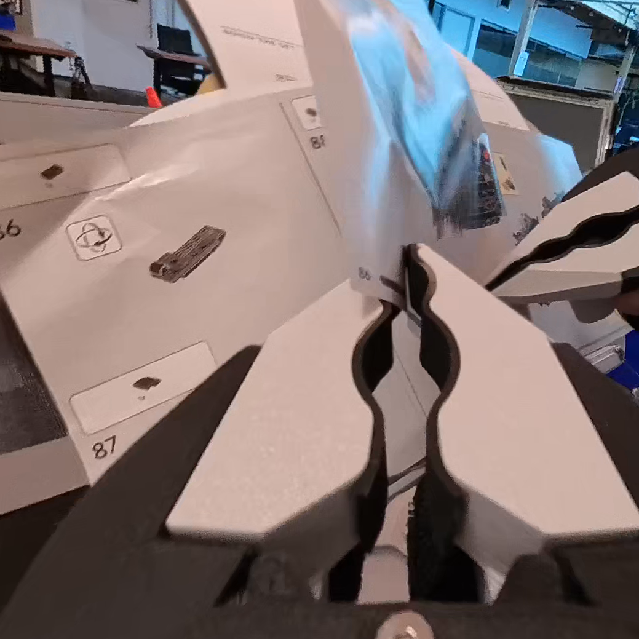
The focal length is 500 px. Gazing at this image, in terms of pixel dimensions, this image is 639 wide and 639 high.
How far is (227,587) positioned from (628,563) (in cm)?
4.8

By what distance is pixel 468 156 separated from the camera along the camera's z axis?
0.540 ft

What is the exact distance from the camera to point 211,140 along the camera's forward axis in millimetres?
232

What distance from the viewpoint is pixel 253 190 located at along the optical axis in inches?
9.12

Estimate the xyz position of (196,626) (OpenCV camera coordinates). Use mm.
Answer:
(-11, 31, 55)

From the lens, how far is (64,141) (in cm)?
21.3

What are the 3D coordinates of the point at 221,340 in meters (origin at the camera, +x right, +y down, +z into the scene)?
(-0.038, 0.008, 0.221)

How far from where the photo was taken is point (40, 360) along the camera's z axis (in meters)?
0.21

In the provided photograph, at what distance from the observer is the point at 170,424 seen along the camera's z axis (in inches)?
3.34

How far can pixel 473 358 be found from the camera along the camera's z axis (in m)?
0.09

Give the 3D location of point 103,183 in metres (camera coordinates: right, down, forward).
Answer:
(-0.084, -0.056, 0.222)

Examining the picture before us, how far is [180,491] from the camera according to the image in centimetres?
7.4

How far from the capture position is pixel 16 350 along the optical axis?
1.89m
